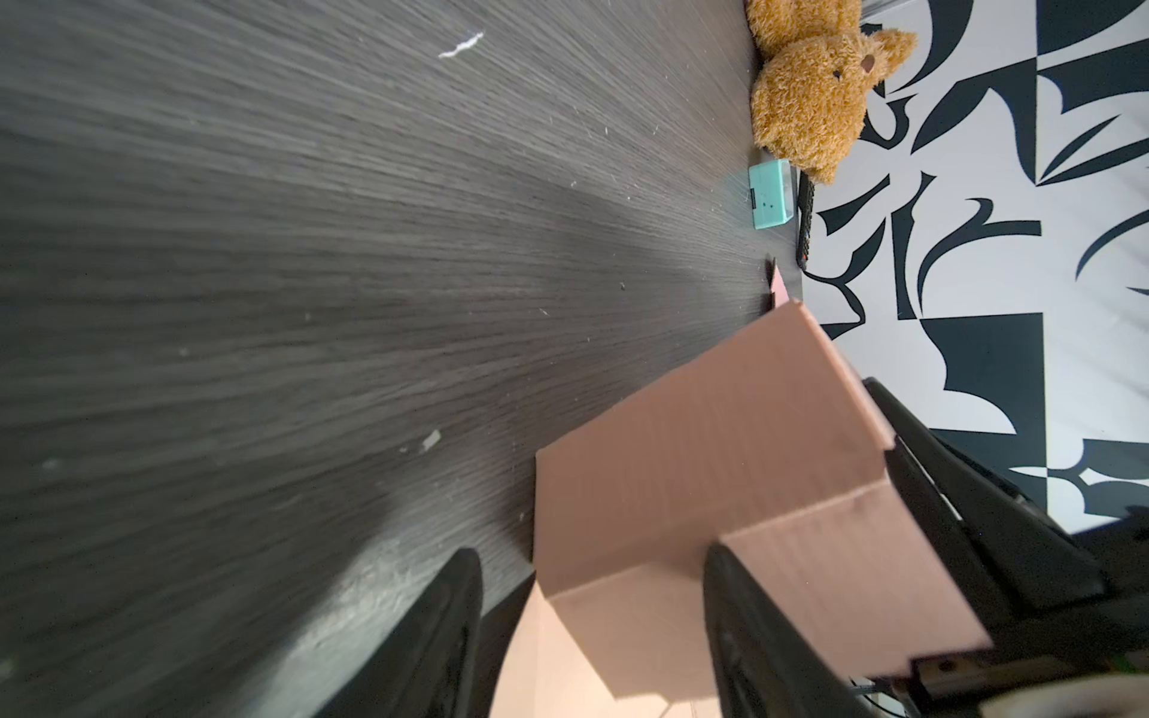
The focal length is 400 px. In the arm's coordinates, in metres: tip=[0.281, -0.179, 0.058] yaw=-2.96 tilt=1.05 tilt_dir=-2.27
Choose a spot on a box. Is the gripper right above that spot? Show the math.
Box: at (684, 448)
Where the gripper would land: (457, 533)
Gap right in the picture ~ 0.031 m
Gap up in the picture ~ 0.025 m
Picture right, in the arm's axes = (cos(yaw), sin(yaw)) = (cos(-2.96), sin(-2.96)) = (-0.984, -0.181)
Picture up, in the arm's axes = (-sin(yaw), cos(yaw)) = (0.181, -0.984)
Move = gap right * picture right + gap up * picture up = 0.031 * (-0.984, -0.181) + 0.025 * (0.181, -0.984) = (-0.026, -0.030) m
New position = tip + move = (0.281, -0.179) + (-0.026, -0.030) = (0.255, -0.209) m
Distance to move = sqrt((-0.026)**2 + (-0.030)**2) = 0.040 m
Lined up (within 0.02 m)? 0.040 >= 0.02, so no
